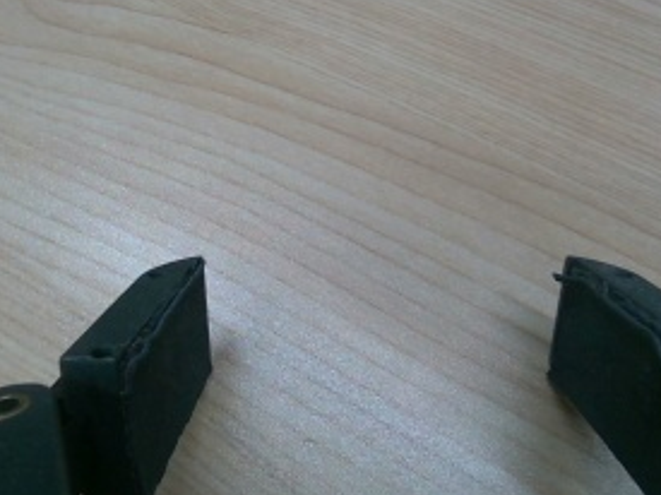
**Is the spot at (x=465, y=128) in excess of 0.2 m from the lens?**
No.

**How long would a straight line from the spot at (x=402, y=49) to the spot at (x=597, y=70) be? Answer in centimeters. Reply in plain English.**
In the real scene, the spot at (x=402, y=49) and the spot at (x=597, y=70) are separated by 5.5 cm, point to point.

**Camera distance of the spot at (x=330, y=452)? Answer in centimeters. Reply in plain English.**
The distance from the camera to the spot at (x=330, y=452) is 9.6 cm.

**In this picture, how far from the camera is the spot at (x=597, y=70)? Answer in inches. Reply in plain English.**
The spot at (x=597, y=70) appears at a camera distance of 5.8 in.

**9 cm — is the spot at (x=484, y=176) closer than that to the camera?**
No.

